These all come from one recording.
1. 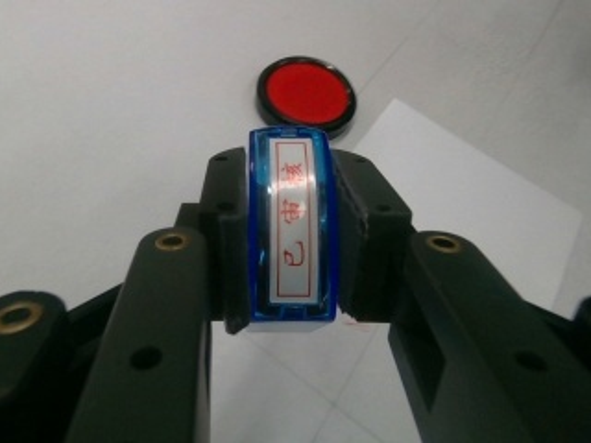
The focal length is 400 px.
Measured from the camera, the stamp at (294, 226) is 89 mm away.
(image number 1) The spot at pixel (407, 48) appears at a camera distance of 334 mm.
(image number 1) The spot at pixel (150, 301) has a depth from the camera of 61 mm.
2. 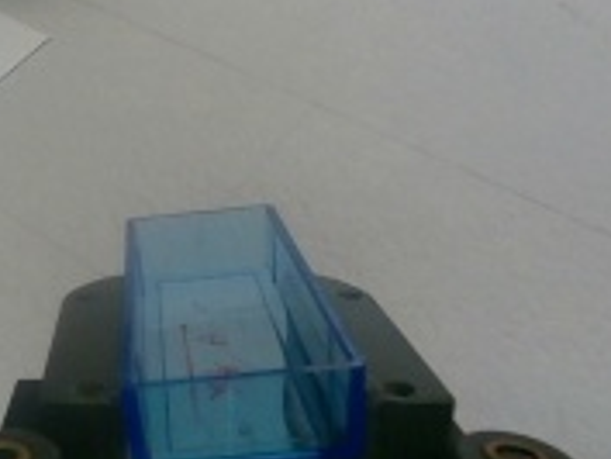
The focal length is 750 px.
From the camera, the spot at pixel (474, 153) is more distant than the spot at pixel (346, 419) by 166 mm.
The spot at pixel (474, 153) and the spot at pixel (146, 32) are 122 mm apart.
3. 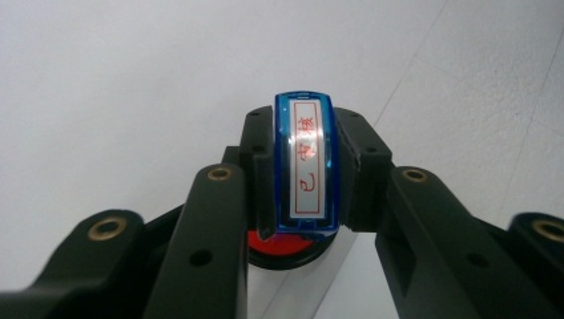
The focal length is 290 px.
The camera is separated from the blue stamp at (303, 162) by 86 mm.
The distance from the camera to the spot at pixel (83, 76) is 185 mm.
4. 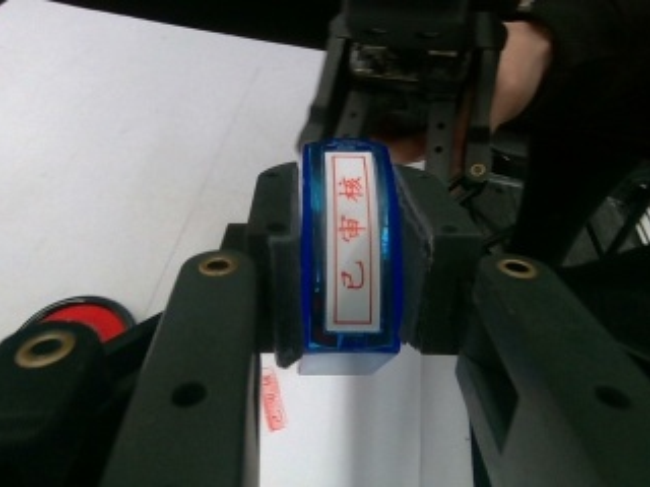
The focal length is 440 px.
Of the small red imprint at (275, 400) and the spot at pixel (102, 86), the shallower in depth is the small red imprint at (275, 400).
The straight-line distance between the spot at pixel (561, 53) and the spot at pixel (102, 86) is 378 mm.
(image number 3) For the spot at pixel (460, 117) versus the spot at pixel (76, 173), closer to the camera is the spot at pixel (76, 173).
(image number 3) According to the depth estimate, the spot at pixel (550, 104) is 208 mm from the camera.
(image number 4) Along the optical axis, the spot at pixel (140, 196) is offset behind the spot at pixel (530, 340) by 265 mm.
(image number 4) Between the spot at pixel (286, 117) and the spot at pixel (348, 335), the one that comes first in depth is the spot at pixel (348, 335).
